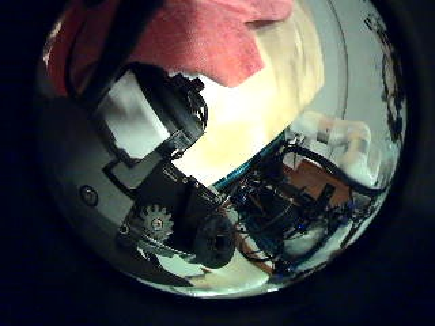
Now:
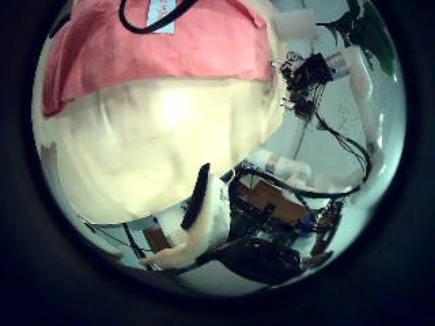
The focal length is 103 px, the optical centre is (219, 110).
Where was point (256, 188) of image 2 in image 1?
[299, 168]
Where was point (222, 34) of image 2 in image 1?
out of view
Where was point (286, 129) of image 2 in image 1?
[327, 96]
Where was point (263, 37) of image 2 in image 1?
out of view
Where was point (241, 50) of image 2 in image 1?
out of view
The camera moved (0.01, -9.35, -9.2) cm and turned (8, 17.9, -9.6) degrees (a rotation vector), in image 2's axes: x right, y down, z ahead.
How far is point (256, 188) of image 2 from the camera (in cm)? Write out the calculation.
Match in image 1: (299, 168)
Lens distortion: too large to triangulate
Depth by eye ~ 126.2 cm
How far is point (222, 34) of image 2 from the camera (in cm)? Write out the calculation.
Match in image 1: out of view, so can't triangulate
Depth by eye ~ 18.9 cm
